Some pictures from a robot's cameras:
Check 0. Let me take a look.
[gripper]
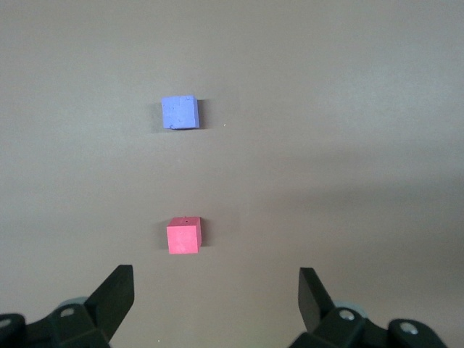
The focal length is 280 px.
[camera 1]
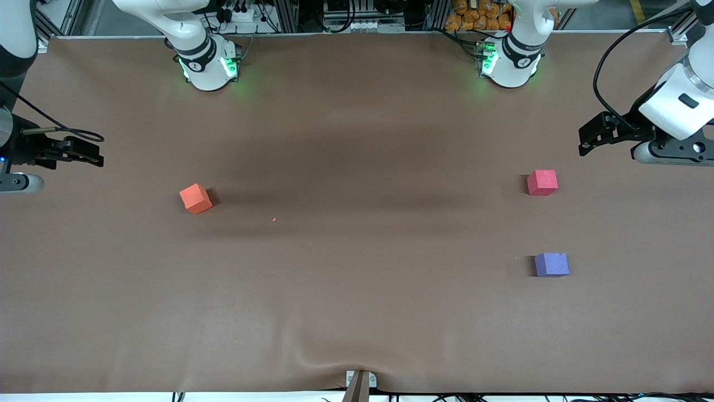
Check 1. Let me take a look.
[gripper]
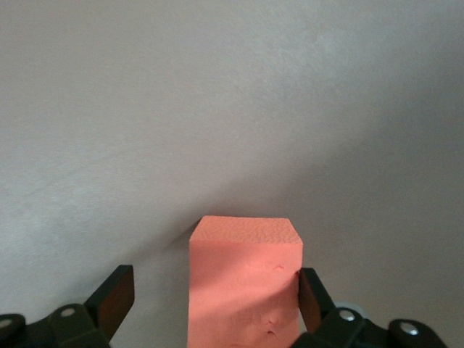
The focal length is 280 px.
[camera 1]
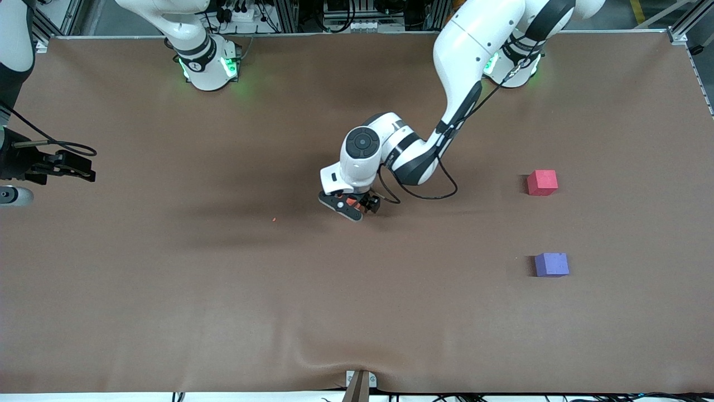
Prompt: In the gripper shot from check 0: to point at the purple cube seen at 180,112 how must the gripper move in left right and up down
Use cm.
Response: Translate 9.3 cm left and 15.1 cm up.

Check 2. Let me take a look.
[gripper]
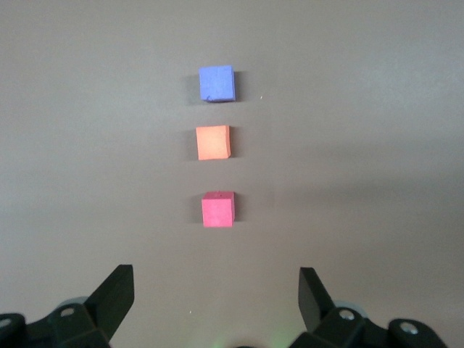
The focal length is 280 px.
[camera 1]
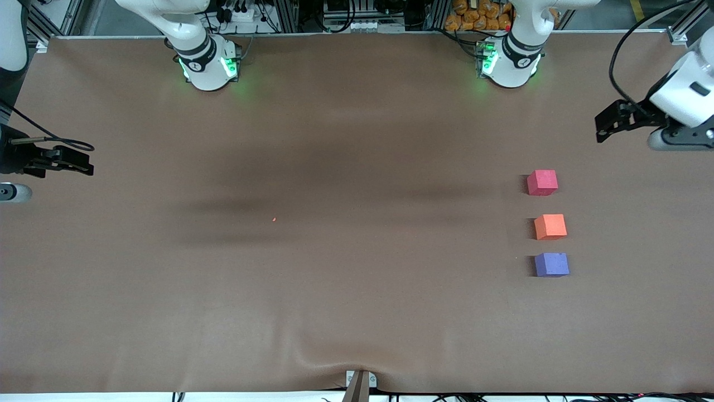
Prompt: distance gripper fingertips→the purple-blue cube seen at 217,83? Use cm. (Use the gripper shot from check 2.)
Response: Around 42.9 cm, I'd say.

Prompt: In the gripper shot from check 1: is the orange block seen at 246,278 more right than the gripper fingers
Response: yes

